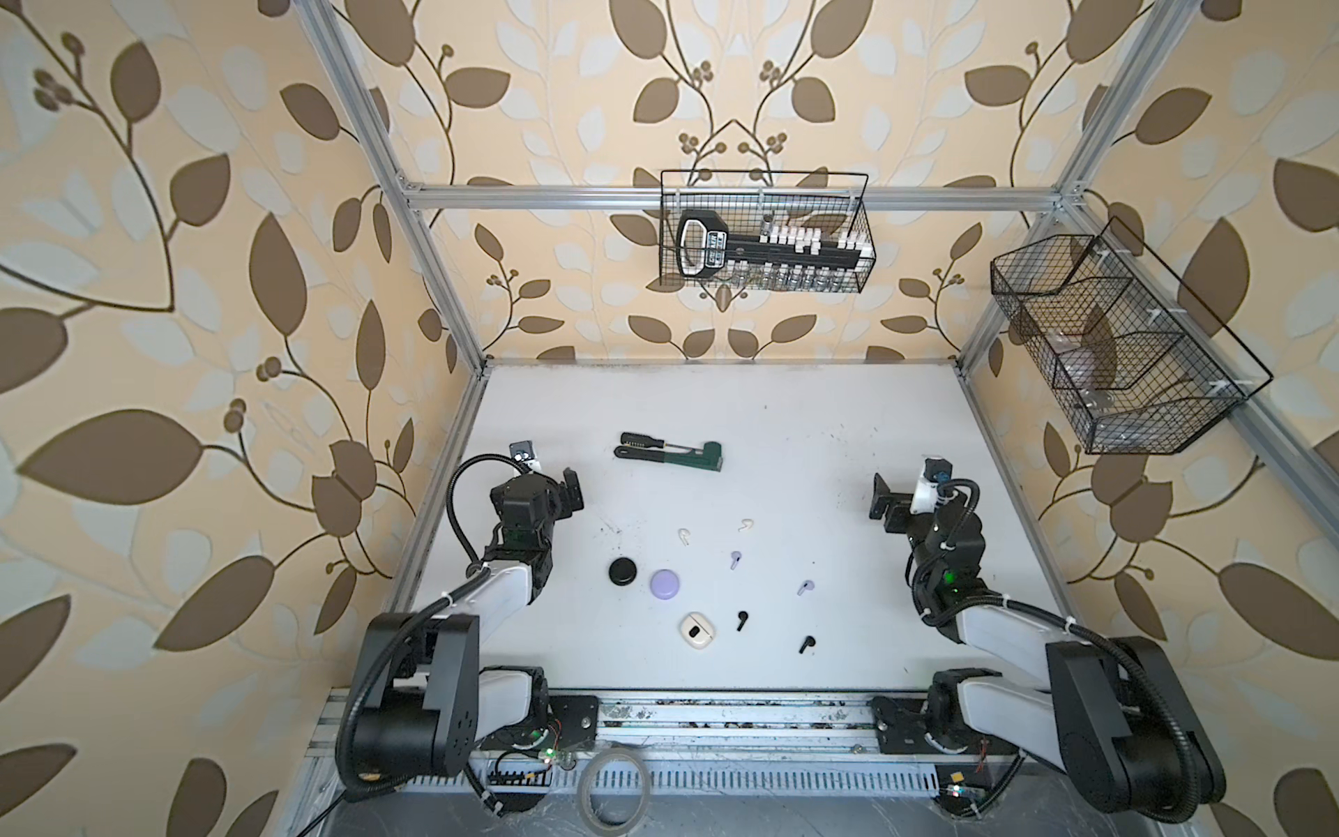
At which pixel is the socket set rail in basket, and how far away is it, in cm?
(779, 254), 84.6 cm
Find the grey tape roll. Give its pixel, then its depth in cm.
(625, 755), 69.0 cm
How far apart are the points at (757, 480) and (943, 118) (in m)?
0.703
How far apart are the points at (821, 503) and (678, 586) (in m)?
0.316
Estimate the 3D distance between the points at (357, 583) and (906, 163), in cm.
117.3
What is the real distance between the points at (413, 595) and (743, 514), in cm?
60.9
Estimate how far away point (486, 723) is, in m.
0.543
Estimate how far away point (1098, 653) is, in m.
0.458
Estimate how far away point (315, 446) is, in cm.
75.2
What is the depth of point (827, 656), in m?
0.819
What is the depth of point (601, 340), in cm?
122.1
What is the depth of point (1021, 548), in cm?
94.2
